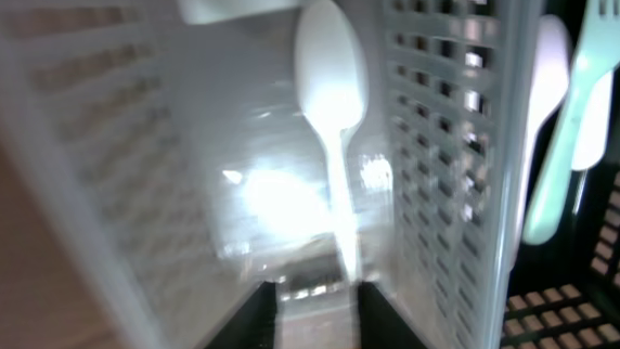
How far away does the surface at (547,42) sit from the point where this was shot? about 6.6 in
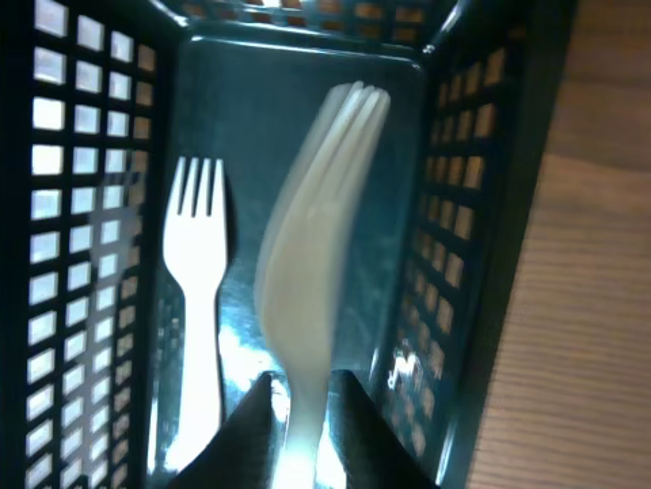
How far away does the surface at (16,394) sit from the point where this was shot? about 4.8 in
